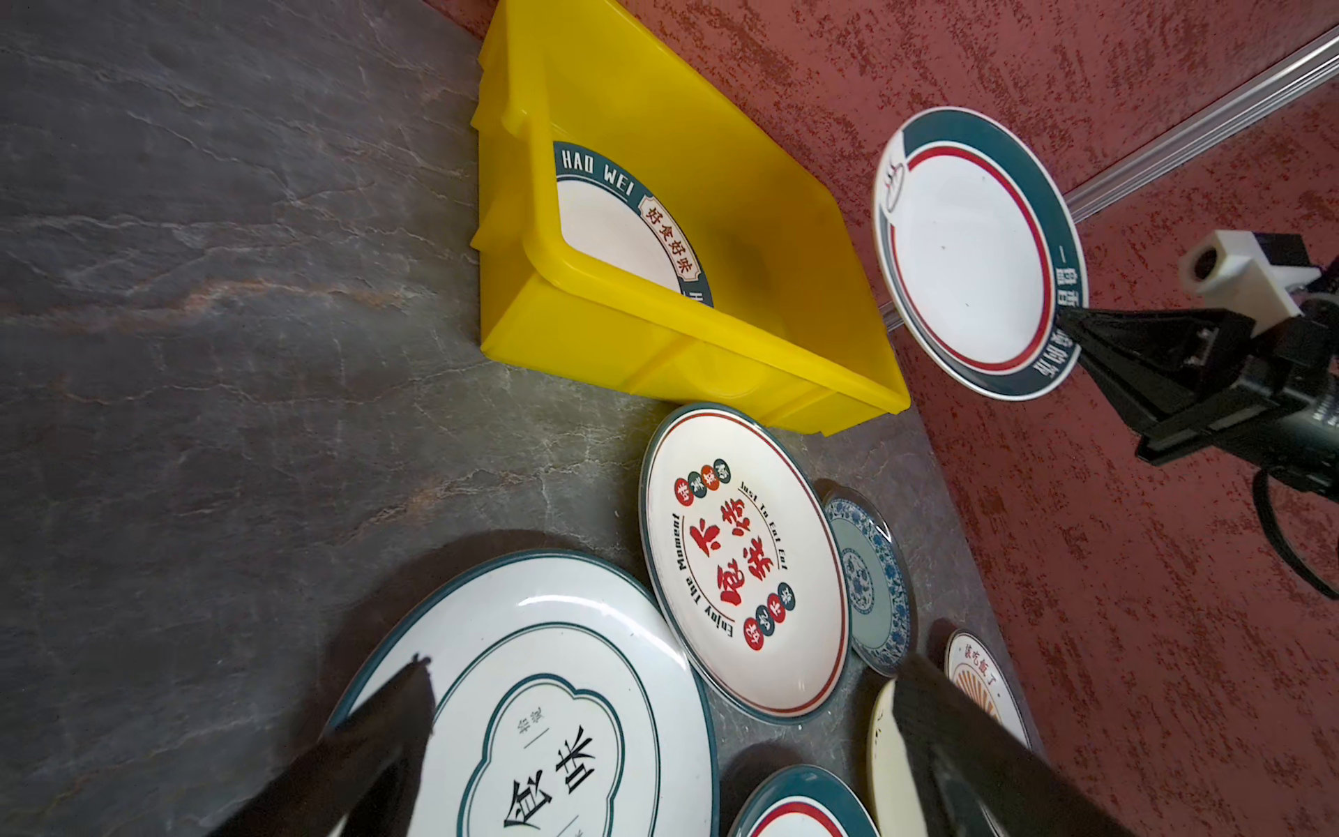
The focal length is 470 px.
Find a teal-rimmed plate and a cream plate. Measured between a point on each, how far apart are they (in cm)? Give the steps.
Teal-rimmed plate: at (978, 248), depth ≈ 31.5 cm
Cream plate: at (736, 538), depth ≈ 33.6 cm
Difference in the image plane ≈ 24.5 cm
Depth difference = 33.6 - 31.5 = 2.1 cm
Total distance = sqrt(difference in the image plane^2 + depth difference^2) = sqrt(24.5^2 + 2.1^2) = 24.6 cm
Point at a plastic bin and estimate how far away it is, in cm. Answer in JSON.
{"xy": [788, 353], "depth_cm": 29.8}
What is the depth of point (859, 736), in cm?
35.7
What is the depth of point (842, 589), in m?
0.36
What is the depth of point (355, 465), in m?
0.20
